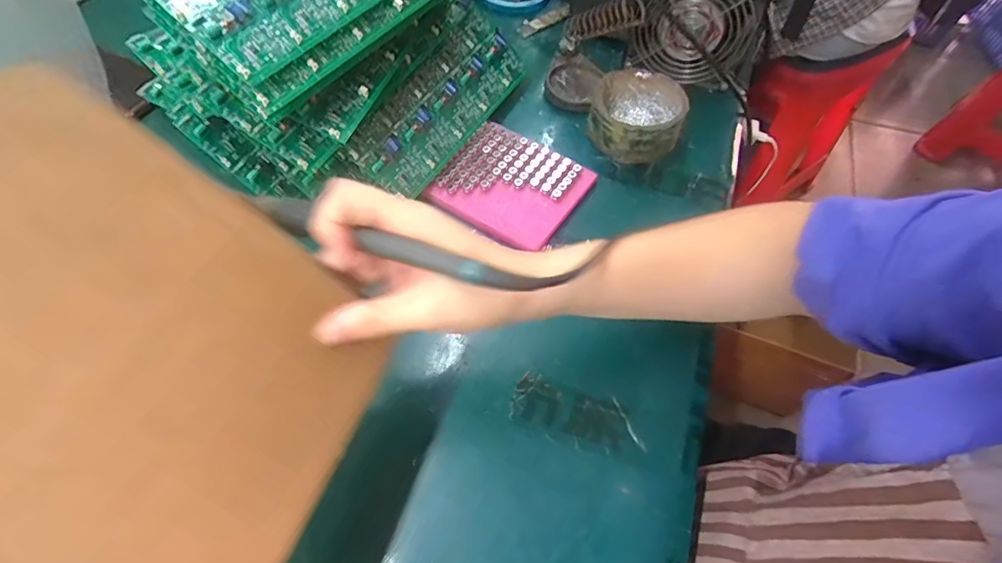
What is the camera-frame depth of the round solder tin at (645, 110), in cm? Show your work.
Edges: (587, 115), (687, 114)
Actual size across the line of sight ~ 9.7 cm
Size in the image = sqrt((687 - 587)**2 + (115 - 114)**2) = 100 px
Focal length ~ 480 px
Distance from the camera = focal length * actual size / size in the image = 480 * 9.7 / 100 = 46.6 cm
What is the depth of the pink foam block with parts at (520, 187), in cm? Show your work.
Edges: (455, 156), (565, 220)
Actual size across the line of sight ~ 11.8 cm
Size in the image = sqrt((565 - 455)**2 + (220 - 156)**2) = 127 px
Distance from the camera = focal length * actual size / size in the image = 480 * 11.8 / 127 = 44.6 cm
